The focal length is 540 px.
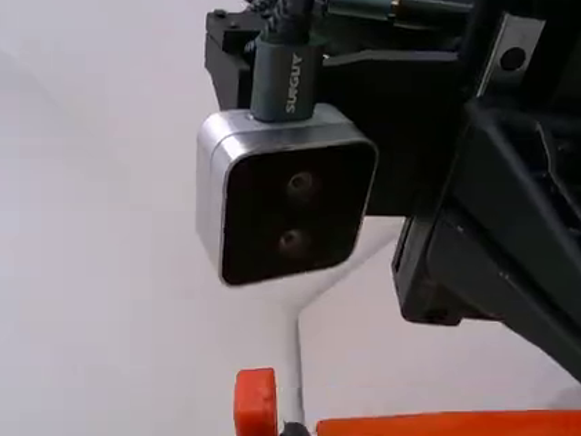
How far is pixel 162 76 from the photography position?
0.877 metres

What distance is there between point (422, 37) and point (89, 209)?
2.151 feet

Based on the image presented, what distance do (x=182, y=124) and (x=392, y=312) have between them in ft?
1.500

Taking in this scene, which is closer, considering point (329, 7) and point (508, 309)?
point (508, 309)

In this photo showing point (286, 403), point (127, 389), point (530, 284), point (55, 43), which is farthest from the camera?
point (55, 43)

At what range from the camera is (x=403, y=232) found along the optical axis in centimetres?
17.6

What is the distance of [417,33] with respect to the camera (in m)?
0.195

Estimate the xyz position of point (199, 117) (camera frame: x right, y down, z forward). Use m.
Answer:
(-0.151, -0.164, 0.901)

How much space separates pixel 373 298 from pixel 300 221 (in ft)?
2.539

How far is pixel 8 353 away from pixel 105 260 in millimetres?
232

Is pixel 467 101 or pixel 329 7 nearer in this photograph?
pixel 467 101

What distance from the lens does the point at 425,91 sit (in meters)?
0.153

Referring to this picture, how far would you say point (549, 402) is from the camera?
1.605 ft

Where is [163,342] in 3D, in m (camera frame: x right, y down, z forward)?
(-0.162, 0.160, 0.674)

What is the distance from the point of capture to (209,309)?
81.9 centimetres

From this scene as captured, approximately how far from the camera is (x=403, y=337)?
2.492ft

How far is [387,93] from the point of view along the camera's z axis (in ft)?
0.498

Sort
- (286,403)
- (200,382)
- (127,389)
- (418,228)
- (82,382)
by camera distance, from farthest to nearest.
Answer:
1. (286,403)
2. (200,382)
3. (127,389)
4. (82,382)
5. (418,228)

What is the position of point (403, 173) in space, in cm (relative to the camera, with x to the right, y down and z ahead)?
(3.4, -1.3, 16.6)

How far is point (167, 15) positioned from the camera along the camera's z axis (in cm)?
84.1

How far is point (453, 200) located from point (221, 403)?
604 millimetres

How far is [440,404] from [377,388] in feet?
0.383

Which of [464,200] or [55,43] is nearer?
[464,200]
